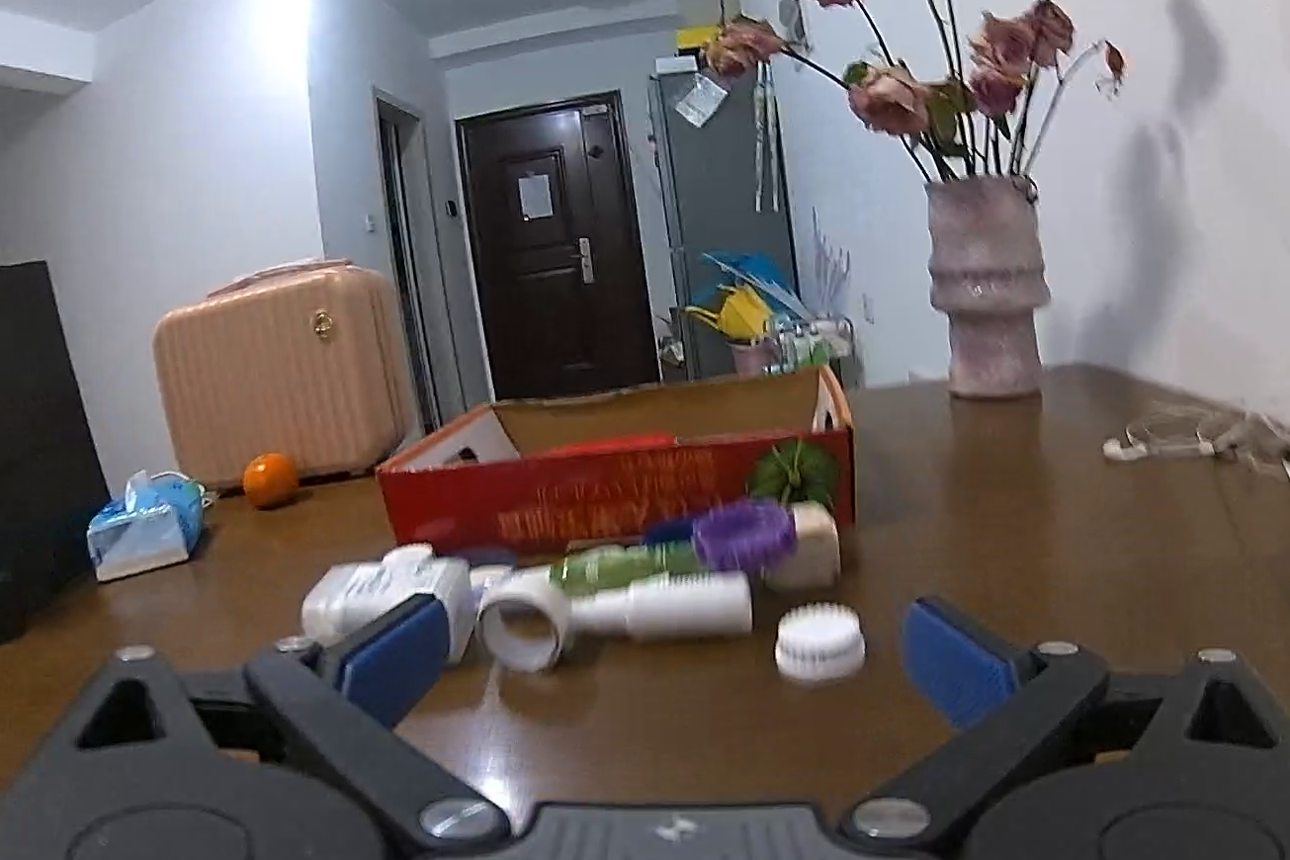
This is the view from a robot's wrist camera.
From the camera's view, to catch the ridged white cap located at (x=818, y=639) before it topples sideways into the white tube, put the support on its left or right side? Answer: left
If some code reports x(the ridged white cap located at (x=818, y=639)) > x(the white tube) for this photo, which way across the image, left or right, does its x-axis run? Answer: right
